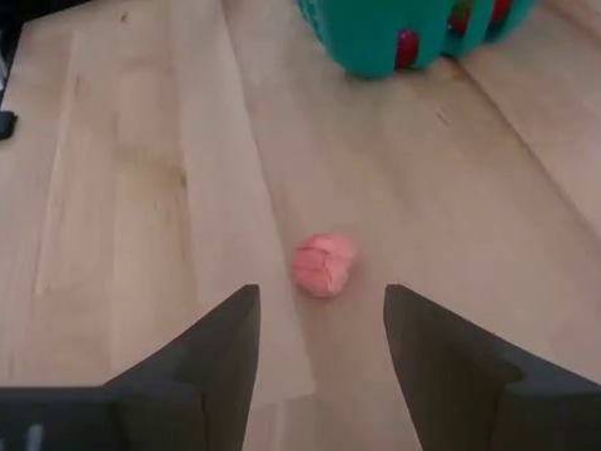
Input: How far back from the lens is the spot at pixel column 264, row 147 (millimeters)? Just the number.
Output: 251
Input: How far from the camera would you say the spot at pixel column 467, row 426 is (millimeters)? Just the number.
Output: 69
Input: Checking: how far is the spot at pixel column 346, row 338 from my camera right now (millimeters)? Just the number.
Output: 177
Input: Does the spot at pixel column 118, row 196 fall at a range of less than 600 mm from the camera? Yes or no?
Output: Yes.
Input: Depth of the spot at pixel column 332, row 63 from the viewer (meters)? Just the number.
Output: 0.284
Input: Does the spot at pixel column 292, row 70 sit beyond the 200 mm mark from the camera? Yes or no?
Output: Yes.
